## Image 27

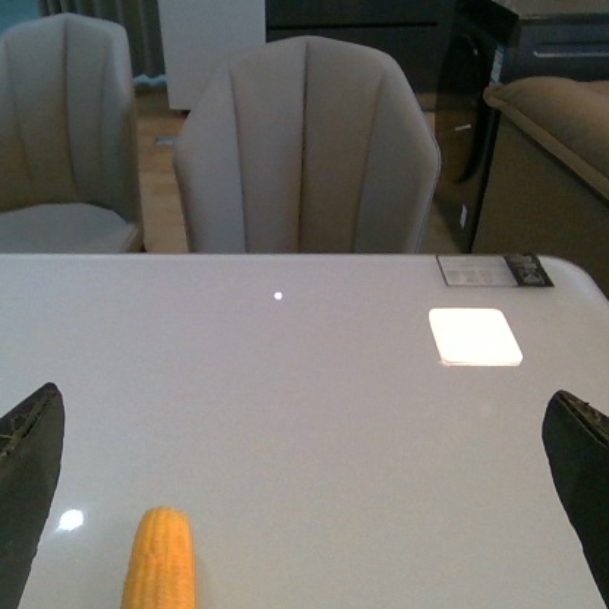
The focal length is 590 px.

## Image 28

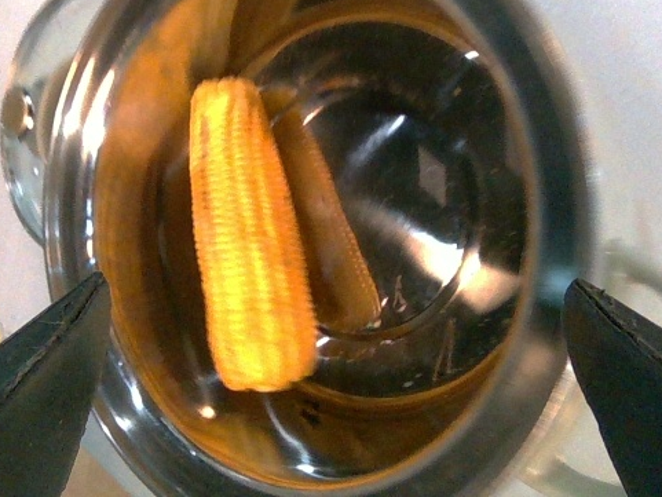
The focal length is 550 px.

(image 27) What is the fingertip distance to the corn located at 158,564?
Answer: I estimate 32.3 centimetres.
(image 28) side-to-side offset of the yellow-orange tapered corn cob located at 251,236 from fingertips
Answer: Close to 2.6 centimetres left.
